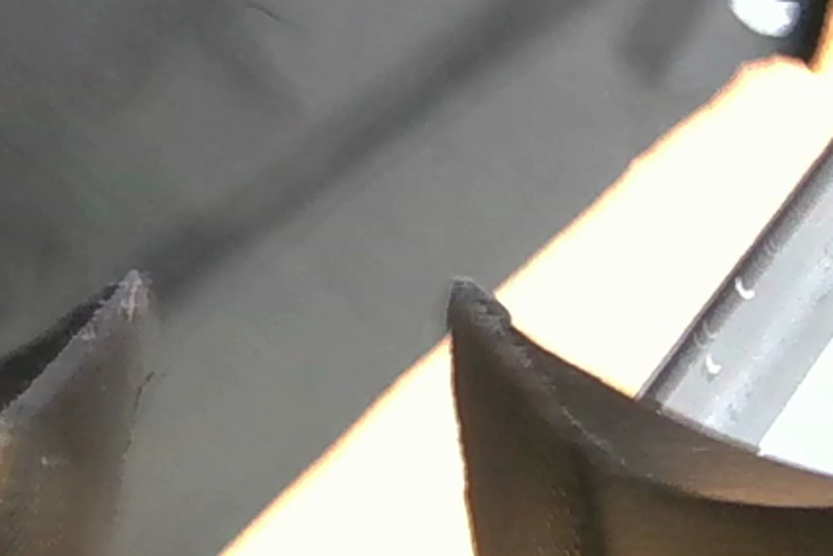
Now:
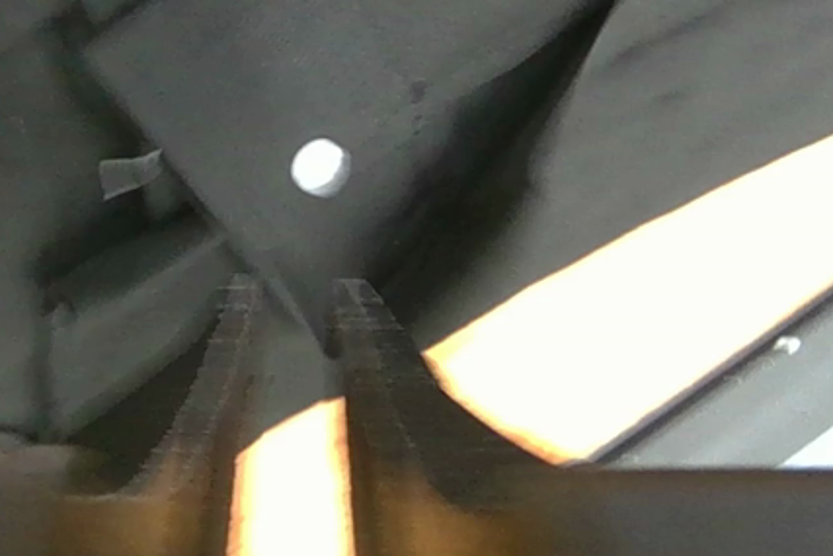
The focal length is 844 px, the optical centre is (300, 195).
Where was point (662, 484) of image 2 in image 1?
on the gripper
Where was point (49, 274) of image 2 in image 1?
out of view
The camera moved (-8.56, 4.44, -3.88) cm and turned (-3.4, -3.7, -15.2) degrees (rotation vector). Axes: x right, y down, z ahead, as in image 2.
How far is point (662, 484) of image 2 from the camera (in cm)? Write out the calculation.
Same point in image 1: it moves with the camera, so can't triangulate
Depth ≈ 3.3 cm
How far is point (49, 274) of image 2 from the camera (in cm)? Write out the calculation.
Same point in image 1: out of view, so can't triangulate
Depth ≈ 19.7 cm
